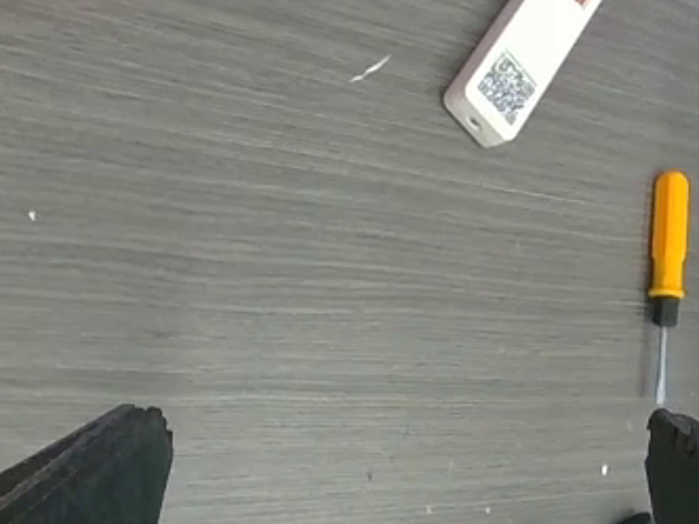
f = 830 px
Swinging the camera right or left: which one points it more away from the screwdriver near (x=670, y=184)? Left.
Splitting the image down the middle and listing items per half, on which half's list, right or left, does the screwdriver near (x=670, y=184) appear? Right.
